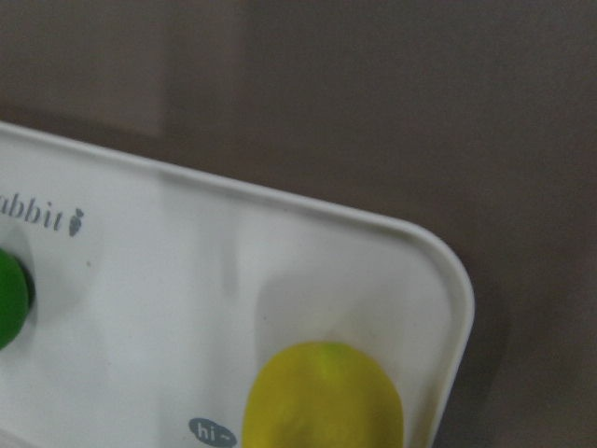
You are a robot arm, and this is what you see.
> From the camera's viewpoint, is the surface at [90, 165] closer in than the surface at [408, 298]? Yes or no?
no
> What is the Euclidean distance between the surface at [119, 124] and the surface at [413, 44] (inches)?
5.4 inches
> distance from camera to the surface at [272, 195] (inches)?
7.2 inches
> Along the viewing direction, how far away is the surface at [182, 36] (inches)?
7.3 inches
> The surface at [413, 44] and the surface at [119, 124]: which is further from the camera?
the surface at [119, 124]
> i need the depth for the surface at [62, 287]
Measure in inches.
9.4 inches
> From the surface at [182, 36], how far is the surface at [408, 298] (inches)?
5.8 inches
